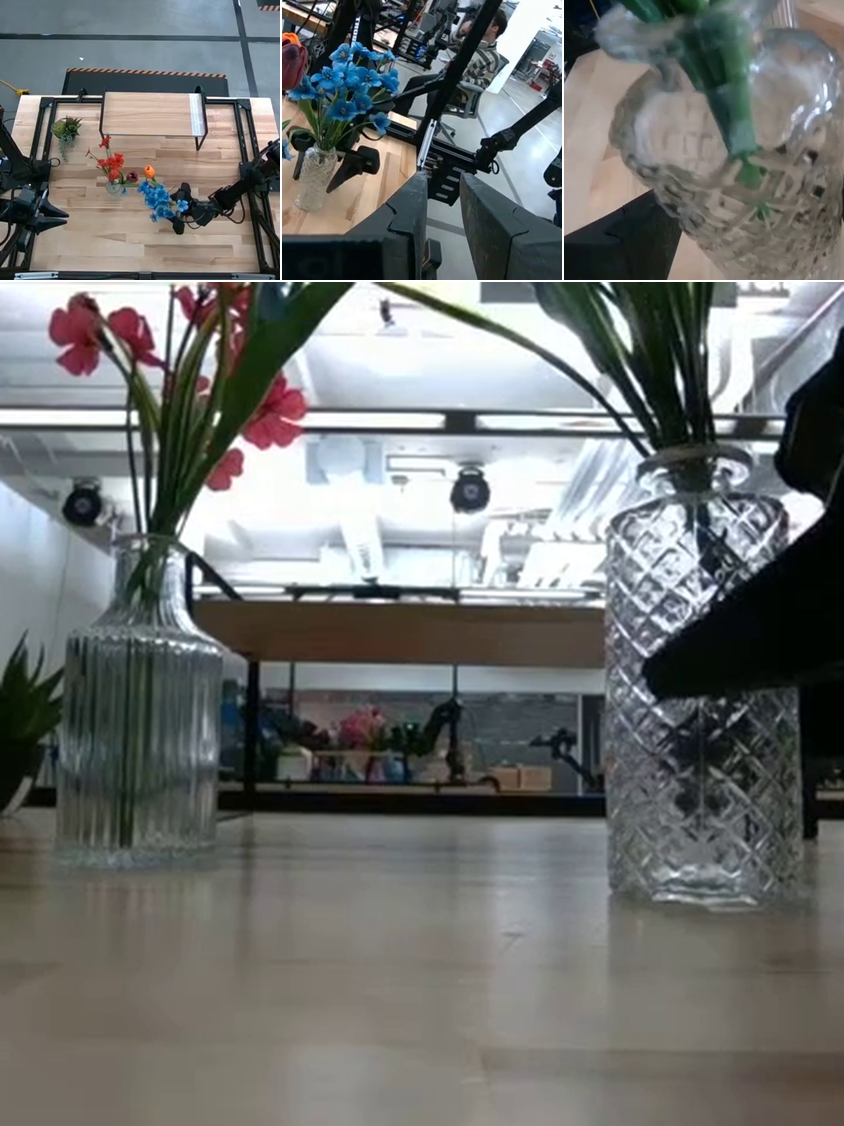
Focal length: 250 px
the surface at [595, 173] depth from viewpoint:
244 mm.
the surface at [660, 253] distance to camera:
80 mm.
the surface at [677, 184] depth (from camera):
66 mm.
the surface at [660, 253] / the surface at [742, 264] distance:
29 mm.
